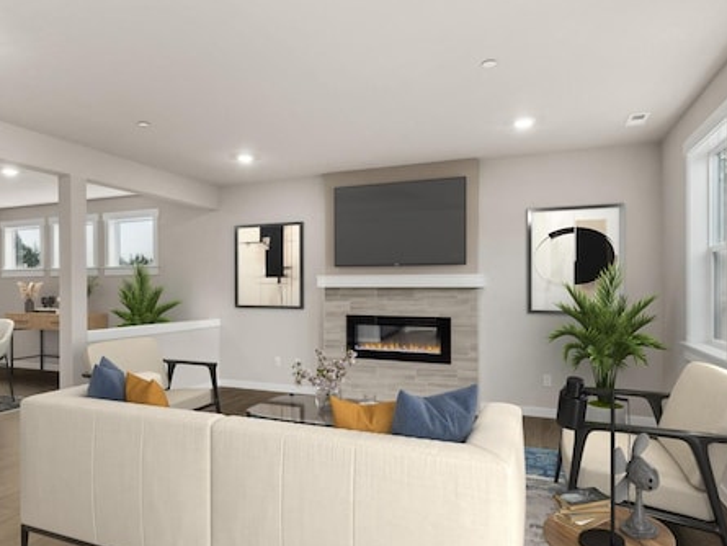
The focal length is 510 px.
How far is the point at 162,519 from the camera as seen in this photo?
6.12 feet

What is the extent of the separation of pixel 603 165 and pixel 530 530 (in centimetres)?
352

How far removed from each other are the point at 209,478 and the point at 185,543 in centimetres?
27

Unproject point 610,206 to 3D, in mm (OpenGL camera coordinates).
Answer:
(2302, 619, -4917)

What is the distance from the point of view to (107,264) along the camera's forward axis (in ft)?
23.6

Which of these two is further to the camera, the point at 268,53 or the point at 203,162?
the point at 203,162

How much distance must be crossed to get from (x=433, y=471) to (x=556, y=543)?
1.76 ft

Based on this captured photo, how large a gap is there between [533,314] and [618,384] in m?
0.99

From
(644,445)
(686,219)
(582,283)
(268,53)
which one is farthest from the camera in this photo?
(582,283)

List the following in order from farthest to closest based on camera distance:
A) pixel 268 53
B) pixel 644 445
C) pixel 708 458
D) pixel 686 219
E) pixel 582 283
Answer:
pixel 582 283 → pixel 686 219 → pixel 268 53 → pixel 708 458 → pixel 644 445

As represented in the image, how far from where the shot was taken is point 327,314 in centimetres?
579

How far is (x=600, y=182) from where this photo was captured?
4.96 metres

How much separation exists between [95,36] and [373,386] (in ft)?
13.6

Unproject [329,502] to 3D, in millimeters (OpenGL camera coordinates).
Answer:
(-111, -727, -1616)

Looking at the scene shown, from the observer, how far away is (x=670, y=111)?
3.95m

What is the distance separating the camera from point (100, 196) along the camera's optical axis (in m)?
7.04

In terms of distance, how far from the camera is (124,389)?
92.0 inches

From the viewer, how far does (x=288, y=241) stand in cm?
614

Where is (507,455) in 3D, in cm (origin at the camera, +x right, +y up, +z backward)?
(43, -55, -155)

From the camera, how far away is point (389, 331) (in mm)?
5640

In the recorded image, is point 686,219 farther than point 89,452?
Yes

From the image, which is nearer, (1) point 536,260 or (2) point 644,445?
(2) point 644,445

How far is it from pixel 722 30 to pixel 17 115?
14.9 feet
